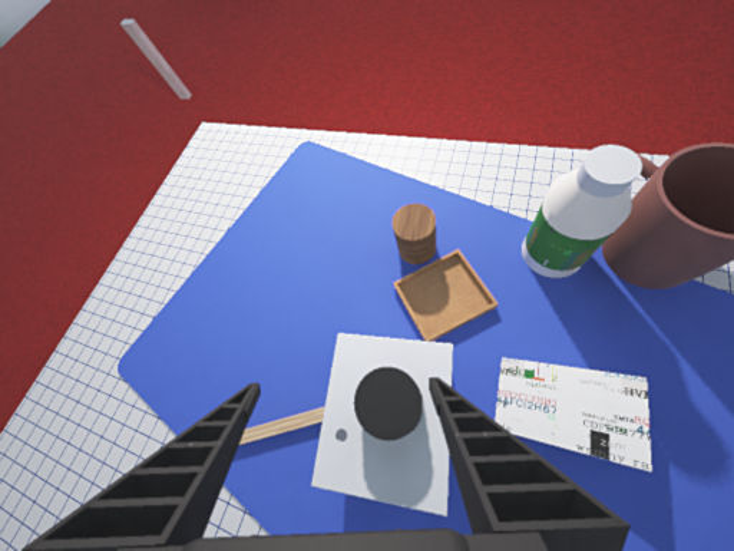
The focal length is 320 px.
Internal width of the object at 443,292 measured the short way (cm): 5.8
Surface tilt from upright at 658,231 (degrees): 0
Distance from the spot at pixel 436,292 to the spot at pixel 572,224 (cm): 12.1
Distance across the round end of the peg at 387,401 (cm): 3.9
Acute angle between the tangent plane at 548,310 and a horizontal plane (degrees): 0
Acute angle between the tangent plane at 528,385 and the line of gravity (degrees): 67
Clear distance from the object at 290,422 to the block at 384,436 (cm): 1.4
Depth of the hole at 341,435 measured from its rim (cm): 0.6
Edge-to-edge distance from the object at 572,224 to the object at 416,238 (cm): 7.9
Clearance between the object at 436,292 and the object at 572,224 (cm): 4.7
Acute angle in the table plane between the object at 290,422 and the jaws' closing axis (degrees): 12
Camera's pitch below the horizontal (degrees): 63
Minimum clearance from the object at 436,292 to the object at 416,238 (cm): 0.8
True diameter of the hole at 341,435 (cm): 0.8
